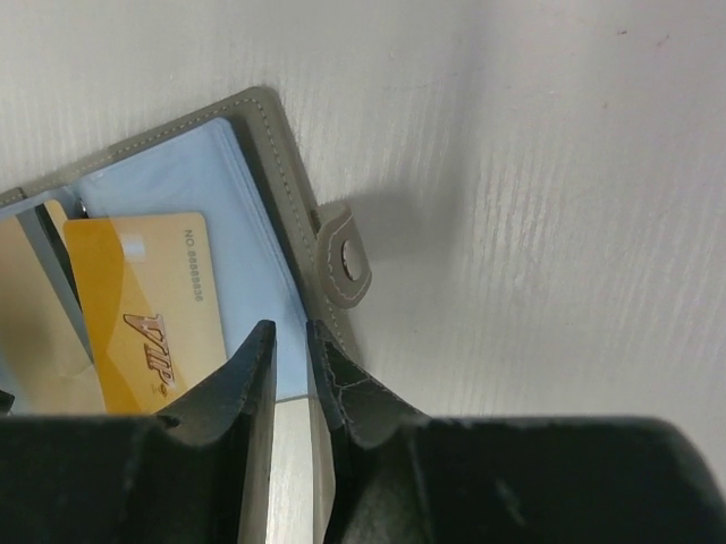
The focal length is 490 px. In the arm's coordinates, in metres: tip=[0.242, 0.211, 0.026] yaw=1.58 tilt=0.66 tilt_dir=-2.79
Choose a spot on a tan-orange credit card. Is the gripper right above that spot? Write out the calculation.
Tan-orange credit card: at (138, 255)
Where the gripper would land: (298, 316)
Error right in the picture ~ -0.055 m
Error up in the picture ~ 0.018 m
Picture right, in the arm's axes = (cos(yaw), sin(yaw)) = (cos(1.58), sin(1.58)) = (-0.009, 1.000)
Picture up, in the arm's axes = (-sin(yaw), cos(yaw)) = (-1.000, -0.009)
Move = error right * picture right + error up * picture up = -0.055 * (-0.009, 1.000) + 0.018 * (-1.000, -0.009) = (-0.018, -0.055) m
New position = tip + move = (0.242, 0.211) + (-0.018, -0.055) = (0.224, 0.156) m
Distance to move = sqrt((-0.018)**2 + (-0.055)**2) = 0.058 m
Lined up (within 0.02 m)? 0.058 >= 0.02, so no
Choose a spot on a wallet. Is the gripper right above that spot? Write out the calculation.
Wallet: at (211, 164)
Where the gripper would land: (298, 316)
Error right in the picture ~ -0.027 m
Error up in the picture ~ 0.047 m
Picture right, in the arm's axes = (cos(yaw), sin(yaw)) = (cos(1.58), sin(1.58)) = (-0.009, 1.000)
Picture up, in the arm's axes = (-sin(yaw), cos(yaw)) = (-1.000, -0.009)
Move = error right * picture right + error up * picture up = -0.027 * (-0.009, 1.000) + 0.047 * (-1.000, -0.009) = (-0.047, -0.027) m
New position = tip + move = (0.242, 0.211) + (-0.047, -0.027) = (0.195, 0.184) m
Distance to move = sqrt((-0.047)**2 + (-0.027)**2) = 0.054 m
Lined up (within 0.02 m)? 0.054 >= 0.02, so no
